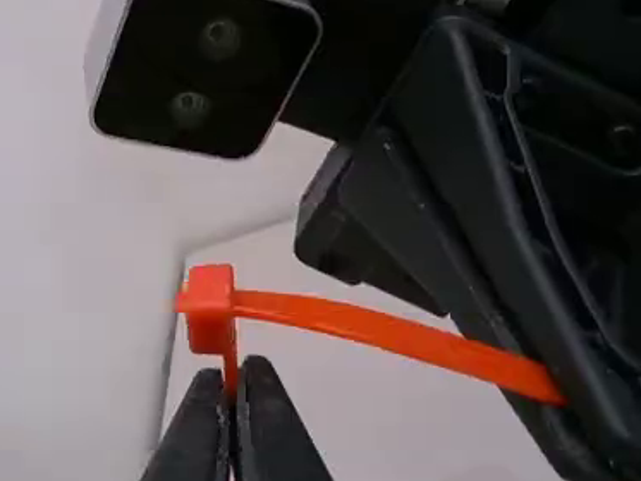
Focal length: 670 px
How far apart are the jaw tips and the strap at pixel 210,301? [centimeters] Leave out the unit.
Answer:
2.5
